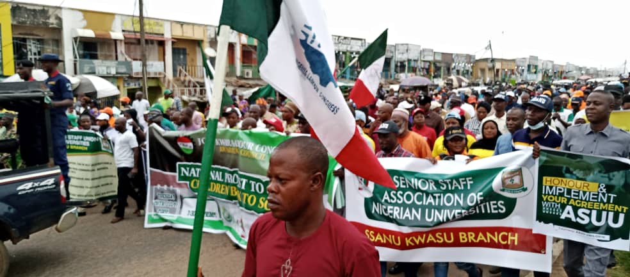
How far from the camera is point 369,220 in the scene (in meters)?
4.62

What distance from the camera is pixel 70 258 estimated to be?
6.03 metres

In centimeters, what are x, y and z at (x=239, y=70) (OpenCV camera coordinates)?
(-638, -578, 4016)

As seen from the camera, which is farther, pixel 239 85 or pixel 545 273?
pixel 239 85

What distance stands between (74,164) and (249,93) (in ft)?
59.9

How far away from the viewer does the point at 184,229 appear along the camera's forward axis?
7004 mm

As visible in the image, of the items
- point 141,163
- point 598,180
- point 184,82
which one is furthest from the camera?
point 184,82

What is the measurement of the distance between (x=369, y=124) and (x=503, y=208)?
4734 millimetres

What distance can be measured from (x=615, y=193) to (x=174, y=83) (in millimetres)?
34504

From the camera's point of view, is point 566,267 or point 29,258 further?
point 29,258

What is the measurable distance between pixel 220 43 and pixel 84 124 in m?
7.21

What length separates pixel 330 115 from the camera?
271 centimetres

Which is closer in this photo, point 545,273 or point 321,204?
point 321,204

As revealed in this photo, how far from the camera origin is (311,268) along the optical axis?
1.83 meters

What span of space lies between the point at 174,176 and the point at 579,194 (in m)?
5.26

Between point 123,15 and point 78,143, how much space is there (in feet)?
90.8

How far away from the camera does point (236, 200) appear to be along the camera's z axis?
633 cm

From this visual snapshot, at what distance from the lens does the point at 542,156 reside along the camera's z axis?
4.11 m

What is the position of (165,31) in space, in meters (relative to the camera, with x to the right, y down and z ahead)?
(-11.05, -7.88, 35.03)

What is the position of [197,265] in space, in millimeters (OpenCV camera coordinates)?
(-578, 625, 2330)

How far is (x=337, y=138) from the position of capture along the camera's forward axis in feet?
9.14

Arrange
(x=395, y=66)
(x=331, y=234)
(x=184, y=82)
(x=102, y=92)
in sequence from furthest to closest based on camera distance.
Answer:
(x=395, y=66) → (x=184, y=82) → (x=102, y=92) → (x=331, y=234)

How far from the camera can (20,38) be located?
27.3 metres
